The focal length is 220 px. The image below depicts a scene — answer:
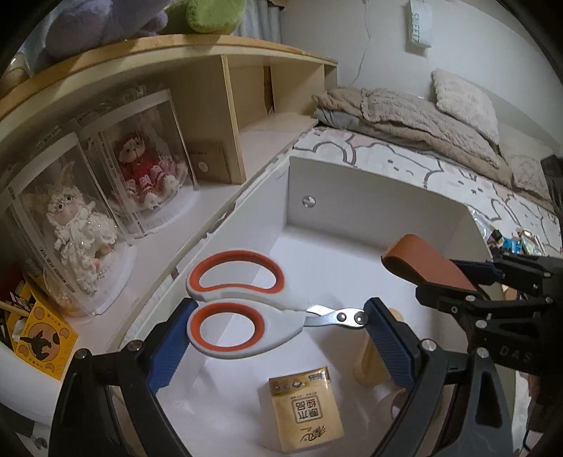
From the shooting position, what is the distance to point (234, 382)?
0.589 ft

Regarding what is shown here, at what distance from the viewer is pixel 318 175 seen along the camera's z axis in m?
0.278

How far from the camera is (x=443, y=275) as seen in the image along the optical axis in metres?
0.133

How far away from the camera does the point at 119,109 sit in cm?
18.7

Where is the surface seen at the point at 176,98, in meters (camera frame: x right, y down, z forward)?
(-0.183, -0.255, 0.294)

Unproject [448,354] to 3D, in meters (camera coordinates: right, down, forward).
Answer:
(0.065, 0.044, 0.056)

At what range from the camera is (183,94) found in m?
0.287

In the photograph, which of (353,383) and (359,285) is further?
(359,285)

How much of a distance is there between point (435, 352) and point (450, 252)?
0.854 ft

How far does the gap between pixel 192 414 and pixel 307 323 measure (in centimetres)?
17.1

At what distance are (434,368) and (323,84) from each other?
39.30 inches

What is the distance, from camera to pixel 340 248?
12.17 inches

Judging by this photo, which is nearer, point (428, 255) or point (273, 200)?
point (428, 255)

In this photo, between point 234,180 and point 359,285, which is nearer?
point 359,285

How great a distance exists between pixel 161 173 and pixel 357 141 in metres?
0.613

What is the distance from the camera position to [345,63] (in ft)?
2.797

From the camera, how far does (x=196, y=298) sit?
4.12 inches
